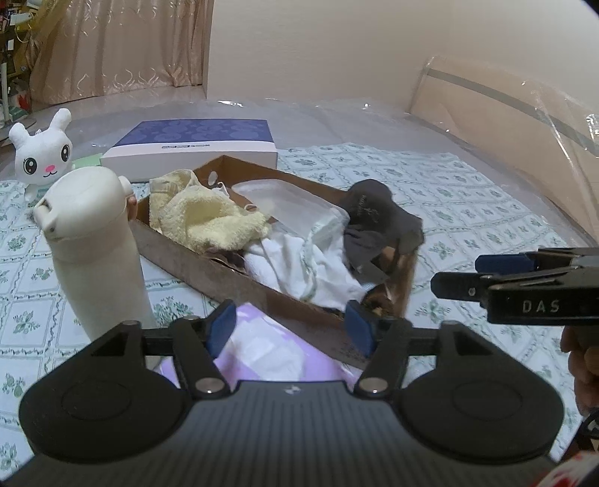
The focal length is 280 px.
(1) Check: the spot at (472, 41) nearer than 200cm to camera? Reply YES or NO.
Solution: YES.
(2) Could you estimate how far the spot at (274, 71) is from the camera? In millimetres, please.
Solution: 1160
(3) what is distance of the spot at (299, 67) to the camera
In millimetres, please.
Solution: 1180
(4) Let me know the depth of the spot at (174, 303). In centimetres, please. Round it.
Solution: 28
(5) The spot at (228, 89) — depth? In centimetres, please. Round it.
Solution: 115
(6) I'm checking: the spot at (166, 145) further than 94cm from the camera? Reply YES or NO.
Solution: NO.
